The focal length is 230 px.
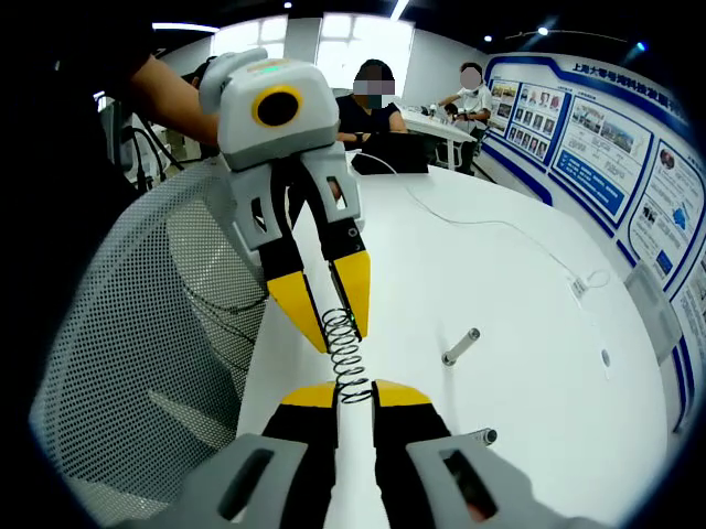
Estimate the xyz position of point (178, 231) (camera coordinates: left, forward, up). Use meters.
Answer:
(0.176, 0.177, 0.041)

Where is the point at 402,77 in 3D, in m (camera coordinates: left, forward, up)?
(-0.827, 3.080, 3.587)

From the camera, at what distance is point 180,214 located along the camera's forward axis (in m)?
0.177

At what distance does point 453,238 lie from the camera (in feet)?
1.289

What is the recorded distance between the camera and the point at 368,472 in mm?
142

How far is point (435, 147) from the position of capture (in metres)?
2.003

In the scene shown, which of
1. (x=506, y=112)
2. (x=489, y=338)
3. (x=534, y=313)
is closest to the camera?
(x=489, y=338)

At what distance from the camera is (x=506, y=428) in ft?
0.555

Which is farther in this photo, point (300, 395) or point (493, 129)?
point (493, 129)

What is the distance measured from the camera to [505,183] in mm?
2797

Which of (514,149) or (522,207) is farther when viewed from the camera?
(514,149)

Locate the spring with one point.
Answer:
[344,353]

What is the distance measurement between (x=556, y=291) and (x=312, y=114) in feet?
1.626

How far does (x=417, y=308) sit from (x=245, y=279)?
21.9 centimetres

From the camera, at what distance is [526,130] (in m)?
2.067

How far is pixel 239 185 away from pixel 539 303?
44.0 centimetres

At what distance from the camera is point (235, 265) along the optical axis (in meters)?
0.259

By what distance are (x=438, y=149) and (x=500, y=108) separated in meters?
2.140
